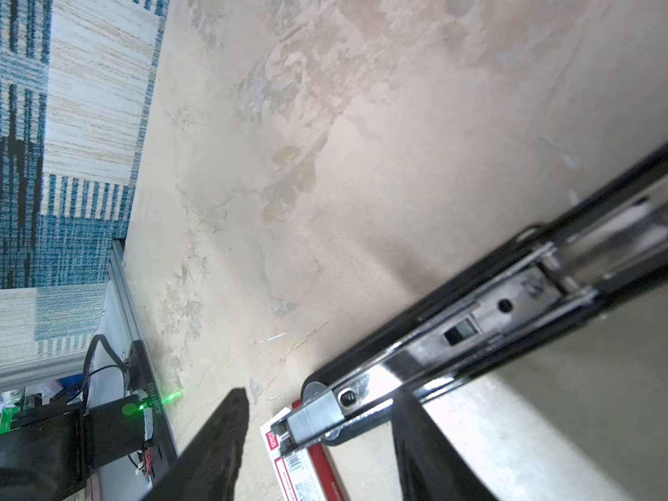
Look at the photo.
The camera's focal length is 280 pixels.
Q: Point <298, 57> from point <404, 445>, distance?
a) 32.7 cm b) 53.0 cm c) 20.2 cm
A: c) 20.2 cm
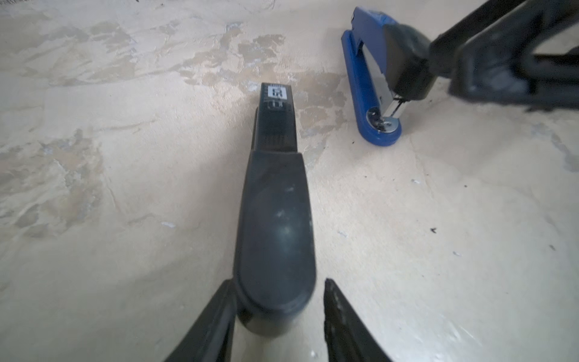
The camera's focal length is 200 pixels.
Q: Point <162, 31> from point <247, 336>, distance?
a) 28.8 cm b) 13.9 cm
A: a) 28.8 cm
